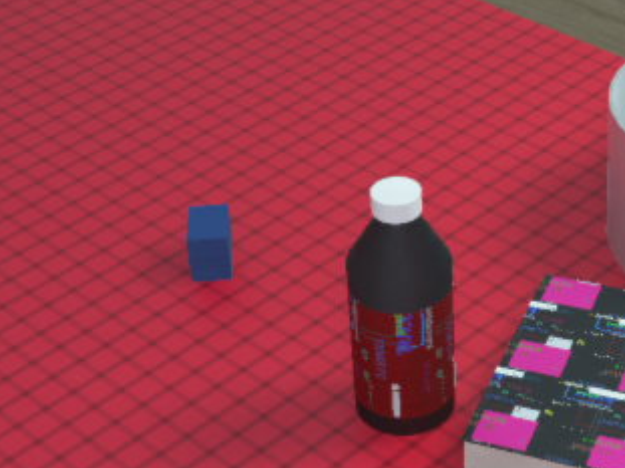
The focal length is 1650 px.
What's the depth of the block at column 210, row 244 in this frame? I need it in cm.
Approximately 117.1 cm.
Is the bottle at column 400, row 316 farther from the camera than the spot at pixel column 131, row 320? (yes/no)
No.
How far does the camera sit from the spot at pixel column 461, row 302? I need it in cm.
Approximately 114.9 cm.
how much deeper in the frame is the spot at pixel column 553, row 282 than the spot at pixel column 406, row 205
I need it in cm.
Approximately 15.0 cm.
